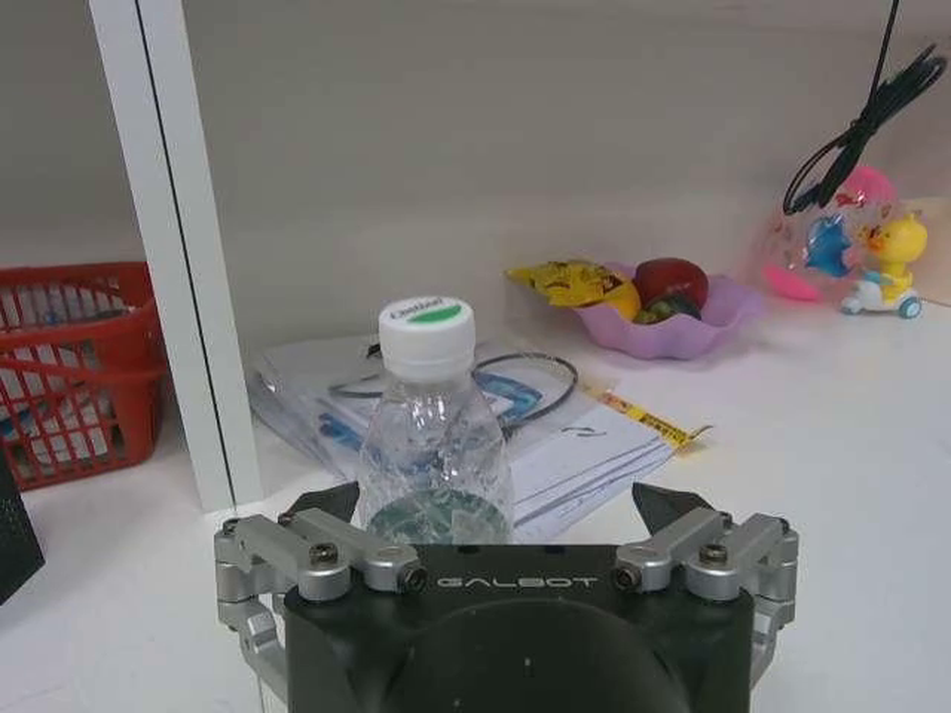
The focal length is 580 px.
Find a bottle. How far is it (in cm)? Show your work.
Position in the image: (434, 438)
Endpoints: (370, 419), (497, 419)
Span in pixels = 497 - 370 = 127 px
True span ~ 4.8 cm
Distance = focal length * true span / span in pixels = 580 * 4.8 / 127 = 21.9 cm
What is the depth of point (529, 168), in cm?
61.3
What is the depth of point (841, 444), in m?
0.429
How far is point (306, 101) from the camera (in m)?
0.501
